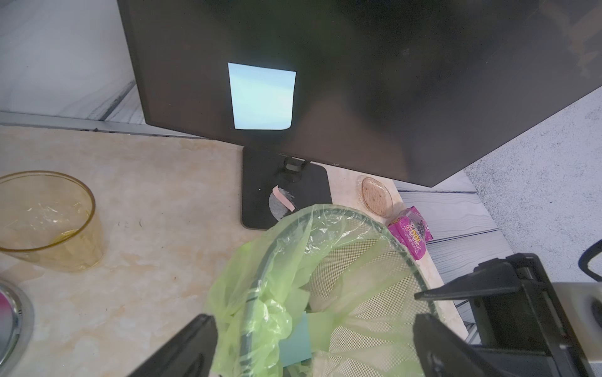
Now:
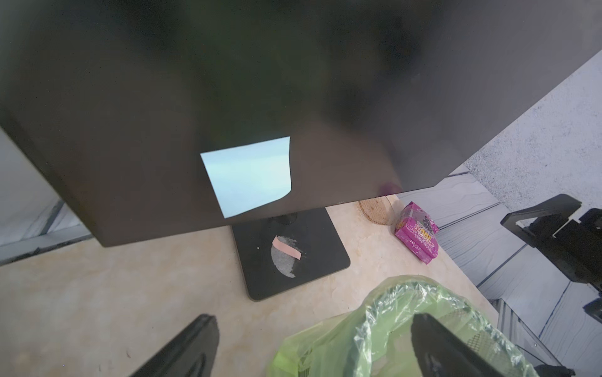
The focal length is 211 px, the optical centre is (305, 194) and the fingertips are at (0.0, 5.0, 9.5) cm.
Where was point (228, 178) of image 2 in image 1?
[245, 93]
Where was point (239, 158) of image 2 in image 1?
[255, 77]
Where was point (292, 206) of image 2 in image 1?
[291, 147]
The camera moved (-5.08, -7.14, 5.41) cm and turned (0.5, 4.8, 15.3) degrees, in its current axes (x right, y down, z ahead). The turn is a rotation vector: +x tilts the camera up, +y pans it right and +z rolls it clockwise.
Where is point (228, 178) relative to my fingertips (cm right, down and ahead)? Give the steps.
Same point in image 1: (245, 93)
Lens distortion: small, but non-square pixels can throw off triangulation
Depth ≈ 19.2 cm
Right of the camera = (x - centre x) * depth / focal length = (228 - 305) * 19.2 / 211 = -7.0 cm
Down from the camera = (y - centre y) * depth / focal length = (178 - 194) * 19.2 / 211 = -1.5 cm
Offset = (right, down, depth) - fingertips = (-7.0, -1.5, 19.2) - (0.0, 5.0, 9.5) = (-7.0, -6.5, 9.7) cm
Between the fingers? no
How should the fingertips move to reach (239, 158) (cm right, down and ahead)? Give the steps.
Same point in image 1: (255, 77)
Lens distortion: small, but non-square pixels can throw off triangulation
Depth ≈ 17.9 cm
Right of the camera ≈ -5.6 cm
Down from the camera ≈ -2.9 cm
Offset = (right, down, depth) - fingertips = (-5.6, -2.9, 17.9) - (0.0, 5.0, 9.5) = (-5.6, -7.9, 8.4) cm
Between the fingers? no
